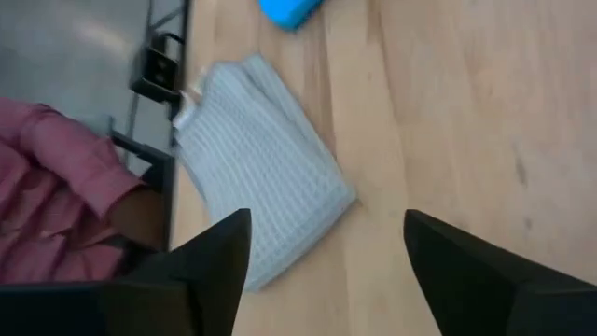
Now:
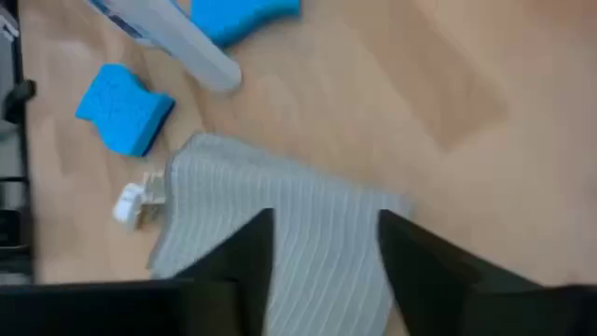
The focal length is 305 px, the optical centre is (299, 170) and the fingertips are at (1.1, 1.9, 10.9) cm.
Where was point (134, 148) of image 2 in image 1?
[290, 17]
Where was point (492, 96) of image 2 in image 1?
out of view
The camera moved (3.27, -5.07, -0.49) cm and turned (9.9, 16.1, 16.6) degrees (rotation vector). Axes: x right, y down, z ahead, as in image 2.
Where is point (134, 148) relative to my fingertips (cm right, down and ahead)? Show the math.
In image 1: (290, 17)
Lens distortion: small
Without the rotation = (290, 17) rotated by (-9.9, -16.1, -16.6) degrees = (169, 91)
Parallax in y = 91 - 148 = -57 px
Pixels from centre = 91 - 170 = -79 px
Depth = (focal length * move down - pixels from centre * move ahead) / parallax = (305 * (-5.07) - (-79) * (-0.49)) / (-57) = (-1546.35 - 38.71) / (-57) = -1585.06 / (-57) = 27.8 cm
Right of the camera: about -15.2 cm
Down from the camera: about -2.0 cm
Offset = (right, down, depth) - fingertips = (-15.2, -2.0, 27.8) - (1.1, 1.9, 10.9) = (-16.3, -3.9, 16.9) cm
If I closed now, would that point be between the fingertips? no
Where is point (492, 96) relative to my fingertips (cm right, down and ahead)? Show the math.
In image 1: out of view, so can't triangulate
Depth: about 19.0 cm
Right of the camera = (x - centre x) * depth / focal length = (492 - 299) * 19.0 / 305 = 12.0 cm
Down from the camera = (y - centre y) * depth / focal length = (96 - 170) * 19.0 / 305 = -4.6 cm
Offset = (right, down, depth) - fingertips = (12.0, -4.6, 19.0) - (1.1, 1.9, 10.9) = (10.9, -6.5, 8.1) cm
If I closed now, would that point be between the fingertips? no
